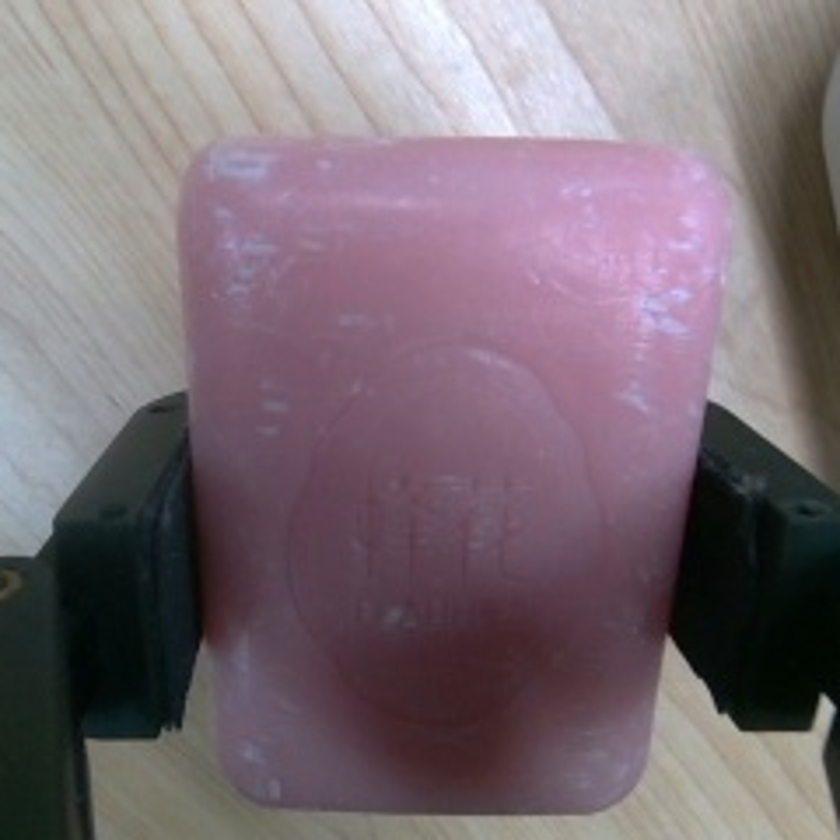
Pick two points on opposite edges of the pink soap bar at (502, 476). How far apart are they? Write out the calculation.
Physical span ≈ 4.9 cm
Endpoints: (197, 476), (687, 476)
Span in the image = 687 − 197 = 490 px
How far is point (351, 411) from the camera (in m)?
0.072
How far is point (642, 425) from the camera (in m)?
0.073
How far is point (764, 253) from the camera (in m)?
0.135
